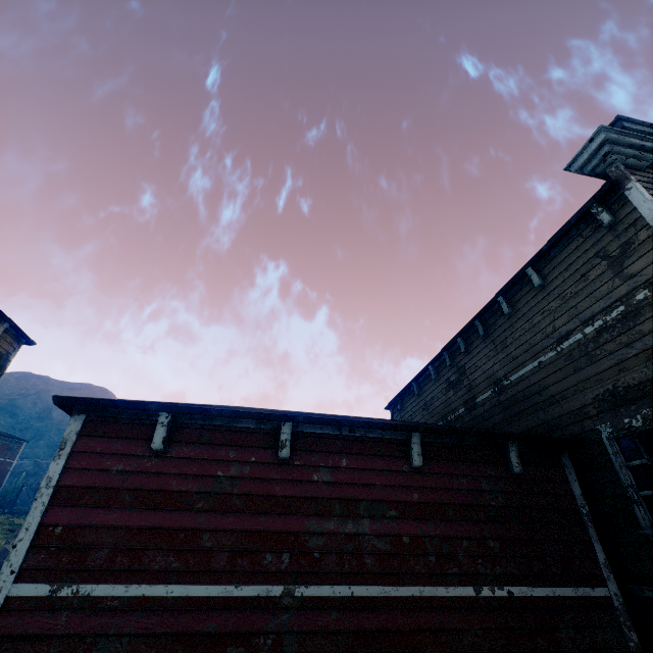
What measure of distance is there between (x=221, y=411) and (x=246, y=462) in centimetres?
82

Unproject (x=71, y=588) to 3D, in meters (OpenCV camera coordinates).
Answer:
(-2.88, 2.96, 3.70)

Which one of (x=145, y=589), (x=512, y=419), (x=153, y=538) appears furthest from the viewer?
(x=512, y=419)

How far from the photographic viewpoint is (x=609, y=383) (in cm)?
574

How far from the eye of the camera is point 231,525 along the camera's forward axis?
4.31 m

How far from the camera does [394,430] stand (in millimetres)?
5250

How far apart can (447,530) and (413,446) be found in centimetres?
121

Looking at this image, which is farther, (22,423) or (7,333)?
(22,423)

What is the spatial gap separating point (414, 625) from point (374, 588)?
0.62 meters

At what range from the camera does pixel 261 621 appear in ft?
12.7

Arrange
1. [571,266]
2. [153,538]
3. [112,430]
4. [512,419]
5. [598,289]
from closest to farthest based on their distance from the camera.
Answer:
[153,538], [112,430], [598,289], [571,266], [512,419]

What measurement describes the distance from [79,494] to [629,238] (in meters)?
9.38

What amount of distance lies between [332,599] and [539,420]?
5.64 meters

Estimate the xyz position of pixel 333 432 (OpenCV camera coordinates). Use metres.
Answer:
(0.11, 1.69, 5.24)

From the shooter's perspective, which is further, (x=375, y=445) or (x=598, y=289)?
(x=598, y=289)

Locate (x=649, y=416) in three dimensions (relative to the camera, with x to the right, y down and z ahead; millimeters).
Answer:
(5015, 1402, 5070)

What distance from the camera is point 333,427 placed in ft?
17.3

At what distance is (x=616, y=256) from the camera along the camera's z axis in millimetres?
5906

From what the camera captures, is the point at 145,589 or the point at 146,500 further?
the point at 146,500

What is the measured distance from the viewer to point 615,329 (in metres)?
5.77

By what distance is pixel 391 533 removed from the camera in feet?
15.2

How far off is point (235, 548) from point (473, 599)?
3.27 metres

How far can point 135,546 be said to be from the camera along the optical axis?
13.1ft
